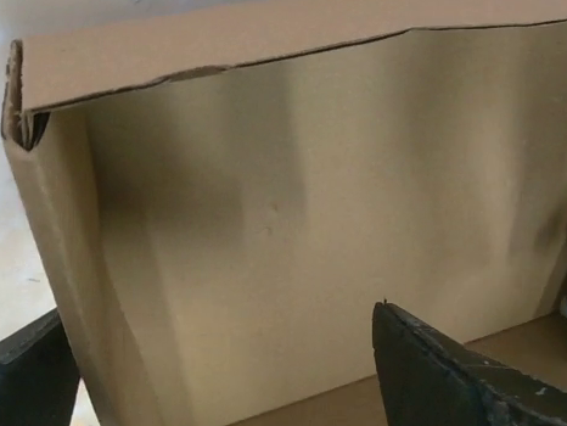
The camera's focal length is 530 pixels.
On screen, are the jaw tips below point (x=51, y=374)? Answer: no
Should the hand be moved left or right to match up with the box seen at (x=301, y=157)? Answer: right
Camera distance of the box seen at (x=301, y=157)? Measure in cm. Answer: 17.9 centimeters
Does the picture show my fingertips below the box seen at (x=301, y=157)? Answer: yes
